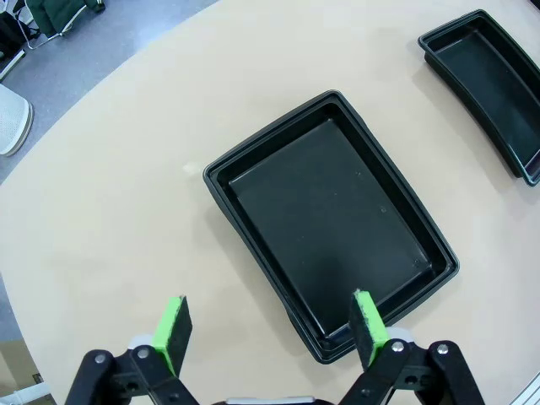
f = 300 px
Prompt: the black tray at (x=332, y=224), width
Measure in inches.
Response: I'd estimate 5.2 inches.

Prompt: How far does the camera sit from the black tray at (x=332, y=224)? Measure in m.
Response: 0.260 metres.

